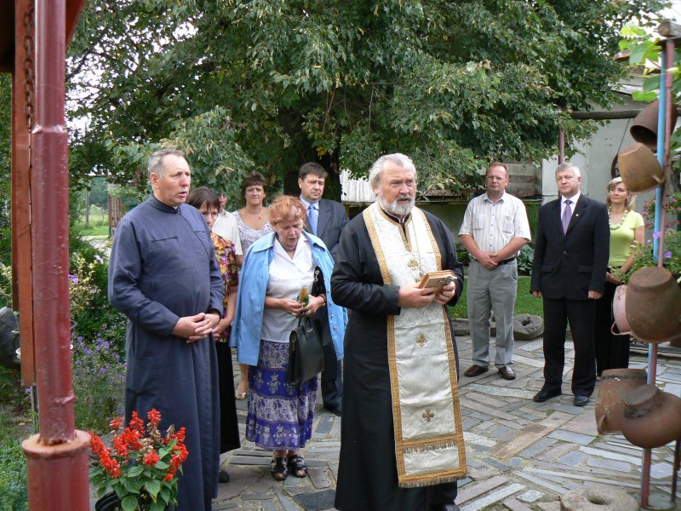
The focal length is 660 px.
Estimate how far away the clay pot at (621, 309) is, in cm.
493.8
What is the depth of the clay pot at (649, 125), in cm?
401.2
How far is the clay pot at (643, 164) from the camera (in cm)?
380.3
